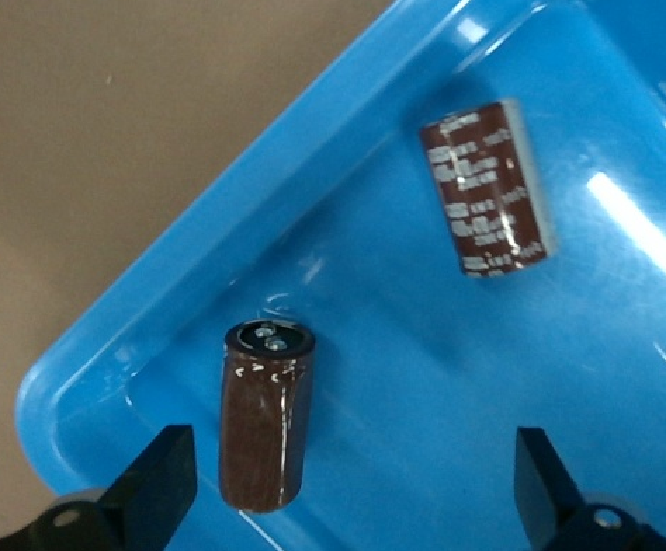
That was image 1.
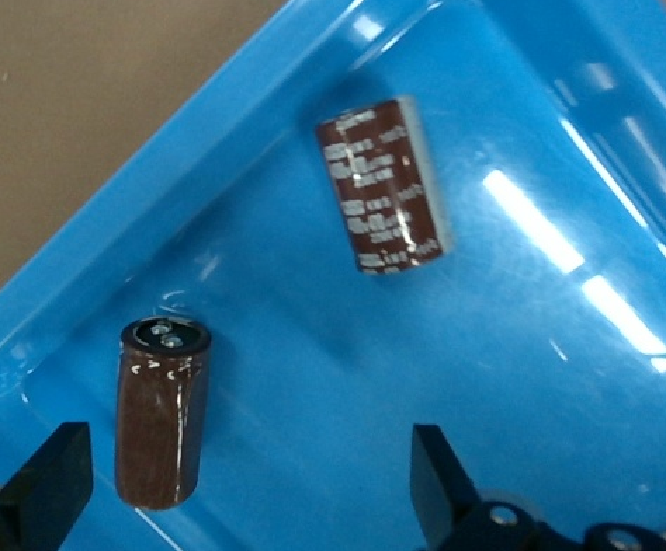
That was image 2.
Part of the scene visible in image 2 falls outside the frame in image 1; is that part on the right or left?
right
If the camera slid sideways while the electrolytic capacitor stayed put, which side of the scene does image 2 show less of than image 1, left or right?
left
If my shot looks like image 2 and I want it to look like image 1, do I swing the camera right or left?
left
